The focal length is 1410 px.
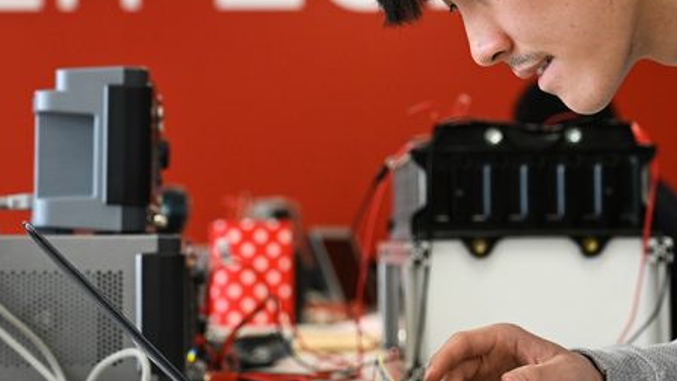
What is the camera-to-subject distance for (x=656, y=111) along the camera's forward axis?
4.62 metres

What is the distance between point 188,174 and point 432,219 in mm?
2823

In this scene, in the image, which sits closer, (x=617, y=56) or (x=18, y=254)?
(x=617, y=56)

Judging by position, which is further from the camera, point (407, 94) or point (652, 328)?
point (407, 94)

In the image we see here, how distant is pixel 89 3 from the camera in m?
4.66

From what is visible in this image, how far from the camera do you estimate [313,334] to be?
2.85 metres

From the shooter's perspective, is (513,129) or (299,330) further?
(299,330)

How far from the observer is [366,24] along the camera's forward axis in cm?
466

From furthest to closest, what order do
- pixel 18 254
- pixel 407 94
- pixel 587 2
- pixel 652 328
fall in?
pixel 407 94
pixel 652 328
pixel 18 254
pixel 587 2

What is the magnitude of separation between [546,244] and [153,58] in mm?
2943

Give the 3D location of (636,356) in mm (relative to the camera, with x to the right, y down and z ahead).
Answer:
(244, 135, 1152)

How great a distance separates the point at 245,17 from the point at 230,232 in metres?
2.09

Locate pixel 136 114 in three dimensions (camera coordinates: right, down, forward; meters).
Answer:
(-0.22, -0.08, 1.56)

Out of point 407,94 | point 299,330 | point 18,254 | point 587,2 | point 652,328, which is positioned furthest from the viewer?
point 407,94

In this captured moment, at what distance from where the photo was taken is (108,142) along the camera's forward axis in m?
1.53

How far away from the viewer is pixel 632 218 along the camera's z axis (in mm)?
1891

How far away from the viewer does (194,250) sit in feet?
5.70

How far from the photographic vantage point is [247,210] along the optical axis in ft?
14.1

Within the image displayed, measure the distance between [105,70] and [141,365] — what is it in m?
0.38

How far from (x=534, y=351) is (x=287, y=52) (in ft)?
11.7

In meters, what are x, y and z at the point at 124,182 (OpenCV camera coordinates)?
(-0.23, -0.01, 1.52)

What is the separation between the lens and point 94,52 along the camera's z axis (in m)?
4.66
